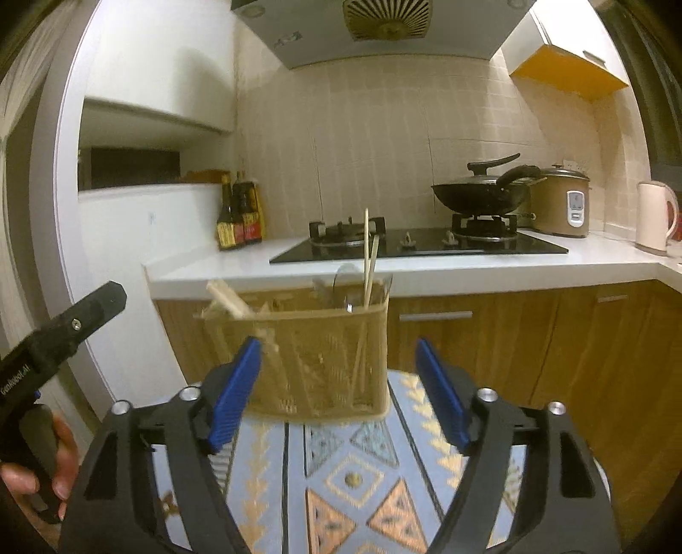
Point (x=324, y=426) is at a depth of 26.5cm.
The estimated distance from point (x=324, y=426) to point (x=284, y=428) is 4.7cm.
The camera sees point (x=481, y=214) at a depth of 66.2cm.
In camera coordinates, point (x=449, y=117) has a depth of 83.1cm.
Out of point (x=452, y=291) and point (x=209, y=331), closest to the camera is point (x=209, y=331).
